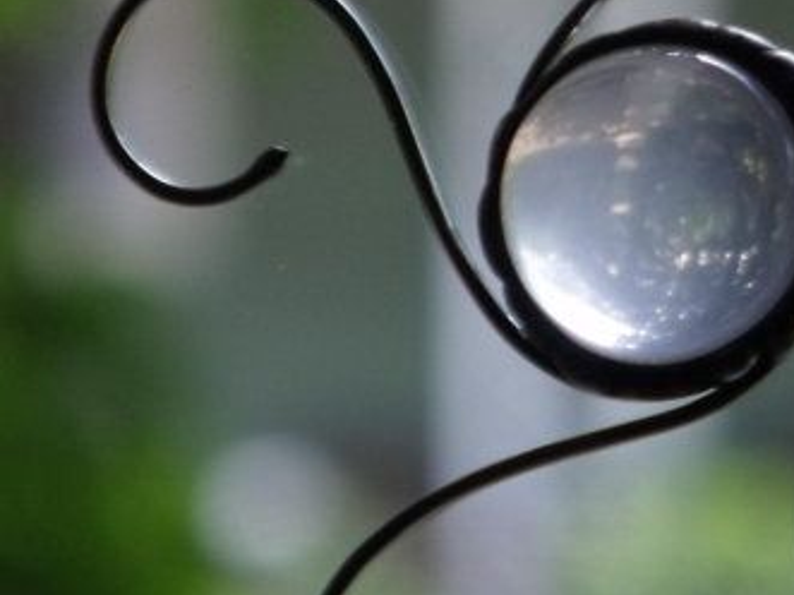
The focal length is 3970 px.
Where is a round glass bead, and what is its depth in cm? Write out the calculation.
Position in the image: (656, 205)
Edges: (646, 363), (668, 46)
Size in pixels = sqrt((668 - 646)**2 + (363 - 46)**2) = 318 px
Physical size ~ 2.9 cm
Distance = focal length * physical size / size in pixels = 3970 * 2.9 / 318 = 36.2 cm
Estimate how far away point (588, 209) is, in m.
0.358
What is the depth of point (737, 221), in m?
0.359
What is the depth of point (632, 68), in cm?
36.0
